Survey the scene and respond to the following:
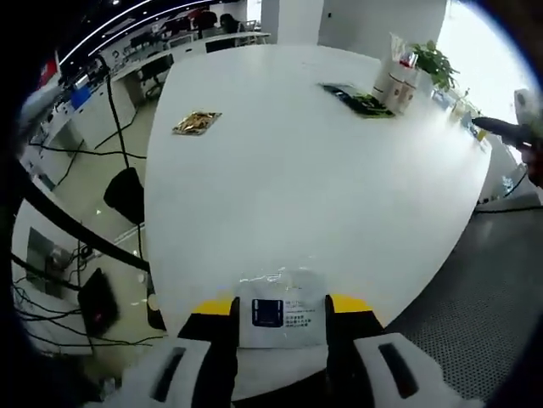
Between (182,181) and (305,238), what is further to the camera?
(182,181)

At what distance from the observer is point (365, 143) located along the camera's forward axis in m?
0.22

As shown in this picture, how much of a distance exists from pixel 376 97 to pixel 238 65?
0.40 metres

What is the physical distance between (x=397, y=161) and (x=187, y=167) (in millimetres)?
285

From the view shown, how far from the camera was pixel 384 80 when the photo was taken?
0.25 metres

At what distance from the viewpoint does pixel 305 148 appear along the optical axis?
8.21 inches

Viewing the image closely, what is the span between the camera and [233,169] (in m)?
0.19

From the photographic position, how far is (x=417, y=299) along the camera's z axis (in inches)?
5.02

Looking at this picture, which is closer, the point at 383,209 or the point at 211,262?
the point at 211,262

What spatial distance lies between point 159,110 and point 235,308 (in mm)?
400

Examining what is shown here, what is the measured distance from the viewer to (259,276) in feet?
0.44

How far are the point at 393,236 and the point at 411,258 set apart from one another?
0.03 m

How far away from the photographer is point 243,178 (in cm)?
18.2

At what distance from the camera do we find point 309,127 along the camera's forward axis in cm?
23.0

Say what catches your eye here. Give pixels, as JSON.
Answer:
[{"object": "clear sachet", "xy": [282, 303]}]

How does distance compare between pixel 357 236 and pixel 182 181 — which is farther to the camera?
pixel 182 181

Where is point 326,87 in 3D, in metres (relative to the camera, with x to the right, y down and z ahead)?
(0.101, -0.277, 0.308)

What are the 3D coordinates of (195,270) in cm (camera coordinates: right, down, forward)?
(-7.2, 4.8, 13.7)
